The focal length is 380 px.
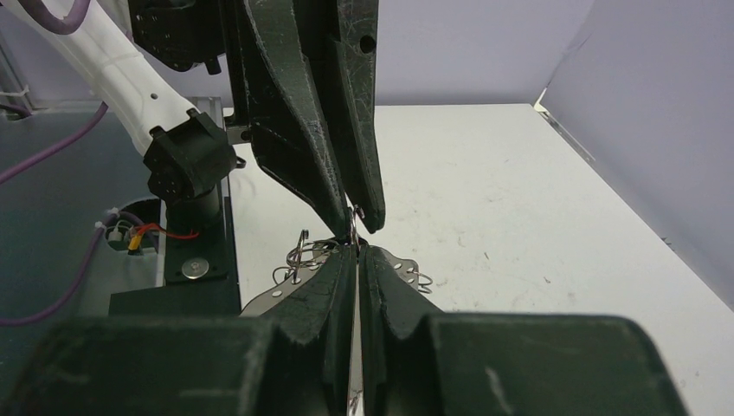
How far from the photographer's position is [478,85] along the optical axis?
84.1 cm

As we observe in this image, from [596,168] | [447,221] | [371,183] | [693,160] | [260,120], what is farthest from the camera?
[596,168]

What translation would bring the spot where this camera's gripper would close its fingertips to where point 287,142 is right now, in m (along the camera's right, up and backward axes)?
(-0.033, 0.049, -0.028)

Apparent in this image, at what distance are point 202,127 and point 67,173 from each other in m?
0.27

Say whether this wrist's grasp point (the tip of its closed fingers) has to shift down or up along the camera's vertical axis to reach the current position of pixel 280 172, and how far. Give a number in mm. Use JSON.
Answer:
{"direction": "up", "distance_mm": 36}

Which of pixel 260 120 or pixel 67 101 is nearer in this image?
pixel 260 120

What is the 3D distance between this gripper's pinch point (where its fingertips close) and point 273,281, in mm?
336

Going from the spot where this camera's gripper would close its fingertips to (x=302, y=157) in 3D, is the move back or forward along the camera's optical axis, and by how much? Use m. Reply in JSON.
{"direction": "forward", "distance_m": 0.021}

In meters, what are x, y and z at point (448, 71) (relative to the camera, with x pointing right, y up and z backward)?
(0.178, 0.286, -0.791)

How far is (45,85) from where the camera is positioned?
59.0 centimetres

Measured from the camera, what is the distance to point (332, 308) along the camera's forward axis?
84 mm

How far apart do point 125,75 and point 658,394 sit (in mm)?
460

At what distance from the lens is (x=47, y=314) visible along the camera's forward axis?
38.4 centimetres

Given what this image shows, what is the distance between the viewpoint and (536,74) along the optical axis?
865 mm

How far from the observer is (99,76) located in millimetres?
371

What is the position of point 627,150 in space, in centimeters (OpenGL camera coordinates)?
(52.1, 11.3, -73.5)

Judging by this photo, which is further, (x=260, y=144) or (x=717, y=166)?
(x=717, y=166)

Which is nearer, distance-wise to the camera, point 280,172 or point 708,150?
point 280,172

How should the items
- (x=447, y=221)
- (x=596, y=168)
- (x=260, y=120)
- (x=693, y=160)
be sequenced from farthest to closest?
(x=596, y=168), (x=693, y=160), (x=447, y=221), (x=260, y=120)

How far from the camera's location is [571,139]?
2.775ft

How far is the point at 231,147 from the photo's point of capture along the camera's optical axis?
42.8 cm

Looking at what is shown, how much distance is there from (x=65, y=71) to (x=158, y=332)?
75.0cm

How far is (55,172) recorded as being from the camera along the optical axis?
513 mm

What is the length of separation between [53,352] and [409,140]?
27.84 inches

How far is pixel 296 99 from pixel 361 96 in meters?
0.03

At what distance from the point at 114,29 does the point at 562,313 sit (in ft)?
2.06

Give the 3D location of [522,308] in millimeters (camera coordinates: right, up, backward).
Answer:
(211, -134, -499)
